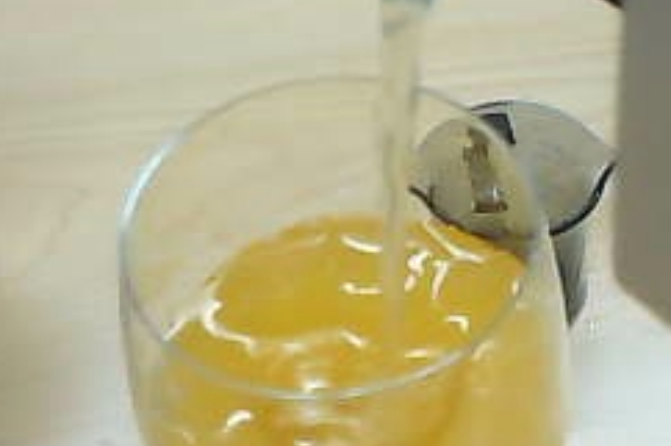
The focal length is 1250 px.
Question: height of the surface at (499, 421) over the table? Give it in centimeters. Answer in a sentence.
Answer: Its height is 16.2 centimeters.

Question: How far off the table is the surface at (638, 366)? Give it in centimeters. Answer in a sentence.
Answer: It's 0.0 centimeters up.

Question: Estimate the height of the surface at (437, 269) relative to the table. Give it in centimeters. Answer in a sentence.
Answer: It's 16.2 centimeters up.

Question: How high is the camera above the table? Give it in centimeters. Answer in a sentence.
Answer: It's 34.4 centimeters up.

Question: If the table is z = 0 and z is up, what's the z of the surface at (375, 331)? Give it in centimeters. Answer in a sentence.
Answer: Its height is 16.2 centimeters.

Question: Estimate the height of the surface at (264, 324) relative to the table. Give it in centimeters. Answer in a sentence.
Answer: It's 16.5 centimeters up.

